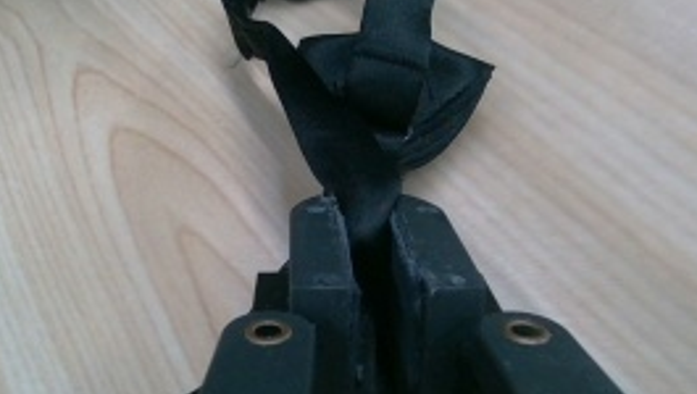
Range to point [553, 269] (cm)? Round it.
Approximately 12 cm
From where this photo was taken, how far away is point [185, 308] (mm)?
Approximately 117 mm
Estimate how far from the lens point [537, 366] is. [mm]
Approximately 65 mm
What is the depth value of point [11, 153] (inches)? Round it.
Approximately 6 in
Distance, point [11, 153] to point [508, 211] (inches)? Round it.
Approximately 5 in
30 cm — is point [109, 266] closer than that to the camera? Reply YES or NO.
YES
